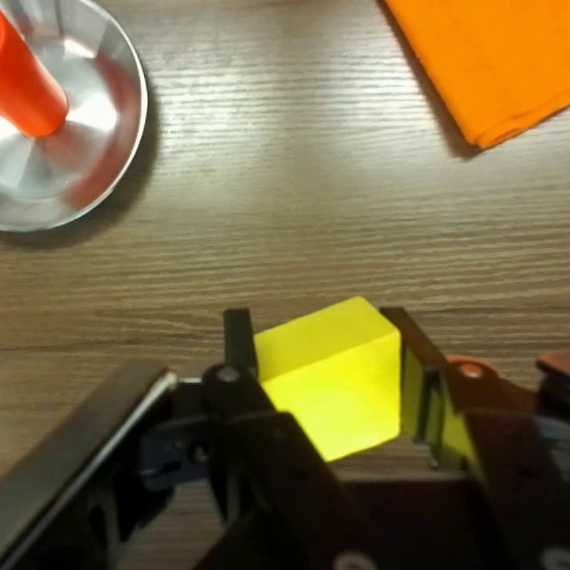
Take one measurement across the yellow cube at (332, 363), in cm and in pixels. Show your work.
Actual size ≈ 3.9 cm
Edge pixels: (313, 312), (365, 450)
Size in pixels = √((365 - 313)² + (450 - 312)²) = 147 px
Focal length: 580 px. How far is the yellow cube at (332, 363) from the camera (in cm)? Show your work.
Depth = focal length × actual size / size in pixels = 580 × 3.9 / 147 = 15.4 cm
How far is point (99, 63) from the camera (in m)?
0.338
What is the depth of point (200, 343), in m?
0.332
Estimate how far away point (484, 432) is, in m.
0.098
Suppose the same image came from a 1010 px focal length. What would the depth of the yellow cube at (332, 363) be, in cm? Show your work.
Depth = focal length × actual size / size in pixels = 1010 × 3.9 / 147 = 26.8 cm
